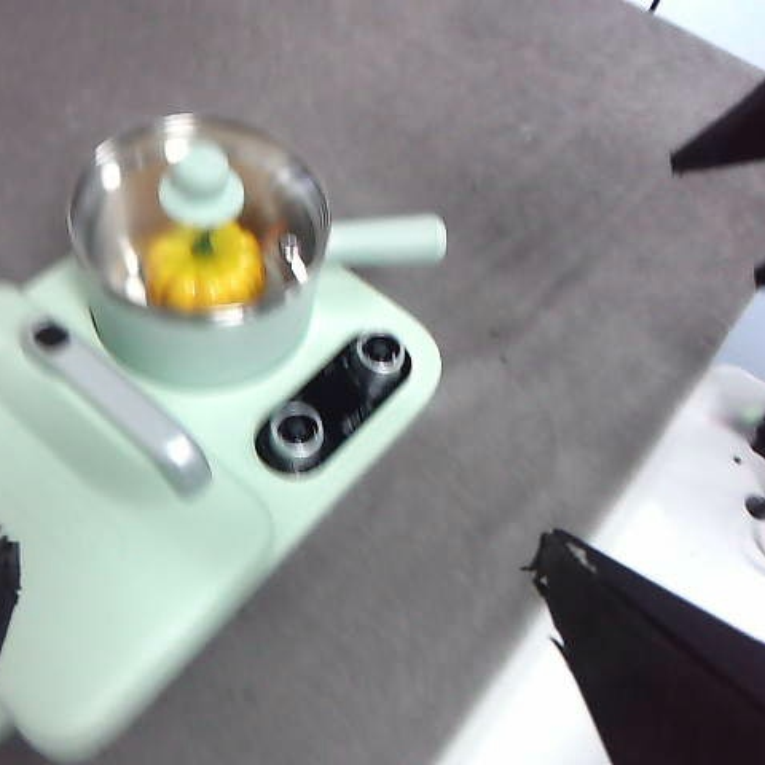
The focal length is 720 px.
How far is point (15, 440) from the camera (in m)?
0.41
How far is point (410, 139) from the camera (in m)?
0.69
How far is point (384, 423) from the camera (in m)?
0.47
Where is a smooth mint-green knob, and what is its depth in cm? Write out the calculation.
Position in the image: (200, 187)
Opposite edges: (175, 163), (230, 218)
Size in the image = √((230 - 175)² + (218 - 163)²) = 78 px
Real size ≈ 4.2 cm
Distance = focal length · real size / size in the image = 720 · 4.2 / 78 = 38.8 cm
